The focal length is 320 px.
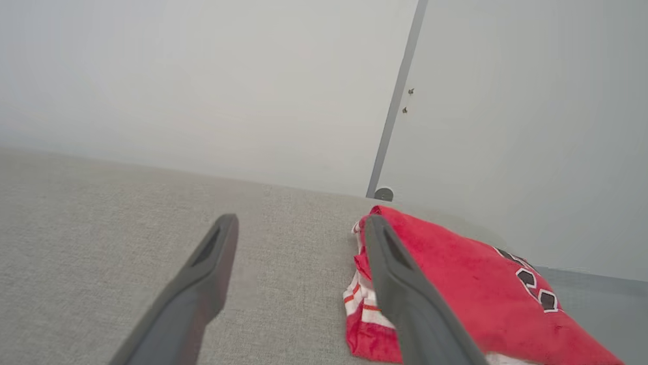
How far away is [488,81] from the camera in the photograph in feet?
2.191

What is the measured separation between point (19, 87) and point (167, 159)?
31.1cm

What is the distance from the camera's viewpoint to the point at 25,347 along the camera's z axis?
7.32 inches

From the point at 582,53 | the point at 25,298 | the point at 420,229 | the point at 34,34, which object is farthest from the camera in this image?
the point at 582,53

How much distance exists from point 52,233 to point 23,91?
0.507 metres

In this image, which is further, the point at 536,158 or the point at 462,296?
the point at 536,158

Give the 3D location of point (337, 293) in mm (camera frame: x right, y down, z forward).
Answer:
(11, 98, 282)

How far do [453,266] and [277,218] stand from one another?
190 millimetres

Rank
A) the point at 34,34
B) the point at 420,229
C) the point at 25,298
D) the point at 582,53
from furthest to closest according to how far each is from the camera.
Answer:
1. the point at 582,53
2. the point at 34,34
3. the point at 420,229
4. the point at 25,298

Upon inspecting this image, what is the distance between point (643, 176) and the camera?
2.556 ft

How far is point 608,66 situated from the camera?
66.8cm

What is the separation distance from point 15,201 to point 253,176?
0.406 metres

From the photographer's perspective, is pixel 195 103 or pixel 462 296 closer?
pixel 462 296

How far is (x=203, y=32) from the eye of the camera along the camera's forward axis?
21.64 inches

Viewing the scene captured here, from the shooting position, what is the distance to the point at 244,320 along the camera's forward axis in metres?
0.238

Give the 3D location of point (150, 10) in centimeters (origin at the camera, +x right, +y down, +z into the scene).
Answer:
(-29.6, -29.6, 52.9)

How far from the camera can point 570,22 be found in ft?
2.064

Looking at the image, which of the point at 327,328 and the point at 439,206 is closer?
the point at 327,328

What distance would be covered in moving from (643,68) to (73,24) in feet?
3.610

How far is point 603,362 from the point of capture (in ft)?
0.831

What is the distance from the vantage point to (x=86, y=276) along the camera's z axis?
241 millimetres

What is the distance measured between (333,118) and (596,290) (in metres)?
0.958

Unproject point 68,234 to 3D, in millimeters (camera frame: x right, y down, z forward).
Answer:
(-239, 48, 277)
